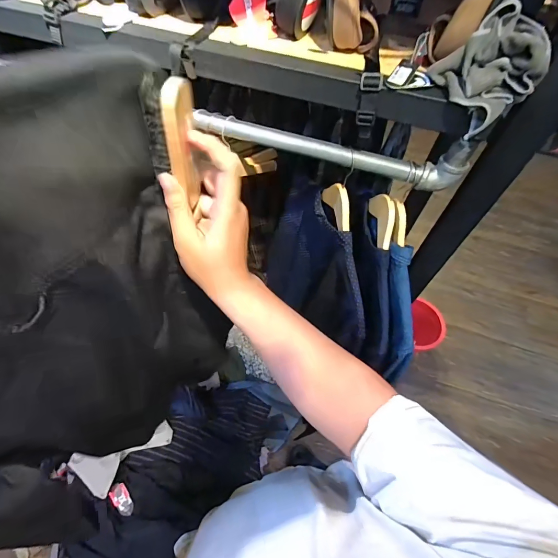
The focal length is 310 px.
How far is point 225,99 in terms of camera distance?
0.979 metres

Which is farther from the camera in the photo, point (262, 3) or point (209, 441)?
point (209, 441)

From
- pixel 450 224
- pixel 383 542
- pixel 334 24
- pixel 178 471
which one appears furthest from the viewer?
pixel 178 471

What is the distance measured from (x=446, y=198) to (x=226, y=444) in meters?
1.179

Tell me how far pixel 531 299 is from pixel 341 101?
7.301 feet

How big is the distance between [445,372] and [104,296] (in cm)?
186.2

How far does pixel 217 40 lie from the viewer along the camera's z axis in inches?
19.69

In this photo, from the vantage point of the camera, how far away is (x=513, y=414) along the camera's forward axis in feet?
5.477

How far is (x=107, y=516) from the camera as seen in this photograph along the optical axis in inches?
40.61

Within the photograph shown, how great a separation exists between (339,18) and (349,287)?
403 millimetres

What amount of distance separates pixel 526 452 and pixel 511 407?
0.730ft

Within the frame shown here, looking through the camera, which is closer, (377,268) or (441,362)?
(377,268)

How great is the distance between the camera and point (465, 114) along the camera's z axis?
0.421 metres

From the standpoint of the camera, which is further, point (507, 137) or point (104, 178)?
point (507, 137)

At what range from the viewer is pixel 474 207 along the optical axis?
0.615 metres

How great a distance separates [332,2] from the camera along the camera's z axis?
1.435 feet

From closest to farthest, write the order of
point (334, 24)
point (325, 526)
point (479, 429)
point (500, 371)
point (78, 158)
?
point (78, 158) < point (325, 526) < point (334, 24) < point (479, 429) < point (500, 371)

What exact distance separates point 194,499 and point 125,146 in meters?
1.279

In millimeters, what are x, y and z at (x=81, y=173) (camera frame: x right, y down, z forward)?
(-150, -79, 239)

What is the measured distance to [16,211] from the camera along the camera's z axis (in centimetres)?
21.0

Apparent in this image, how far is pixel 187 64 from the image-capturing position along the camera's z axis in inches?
19.43

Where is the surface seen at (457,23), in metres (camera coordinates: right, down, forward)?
(0.222, -0.315, 0.414)

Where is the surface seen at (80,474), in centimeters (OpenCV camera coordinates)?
(-67.2, 66.5, 101.5)
